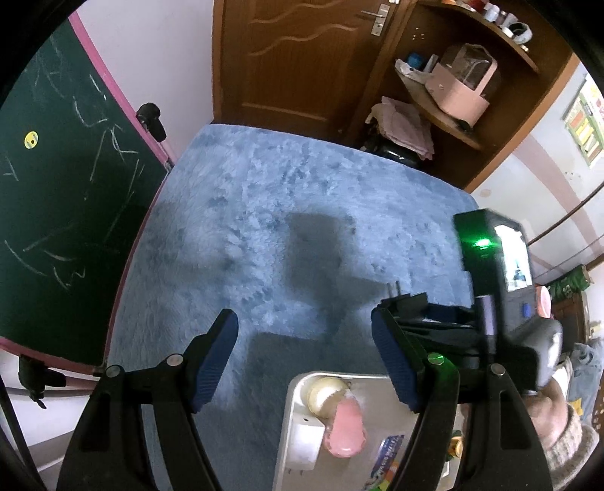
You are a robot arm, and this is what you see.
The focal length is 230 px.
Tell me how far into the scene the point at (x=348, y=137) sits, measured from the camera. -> Approx. 1.246 m
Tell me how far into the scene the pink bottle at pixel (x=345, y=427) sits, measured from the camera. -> Approx. 0.185 m
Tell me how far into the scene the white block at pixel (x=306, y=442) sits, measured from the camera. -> Approx. 0.166 m
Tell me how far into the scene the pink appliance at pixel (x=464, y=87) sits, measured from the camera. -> Approx. 0.467 m
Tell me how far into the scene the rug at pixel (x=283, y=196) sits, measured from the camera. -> Approx. 0.335 m
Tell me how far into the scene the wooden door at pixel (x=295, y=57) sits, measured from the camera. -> Approx. 0.851 m
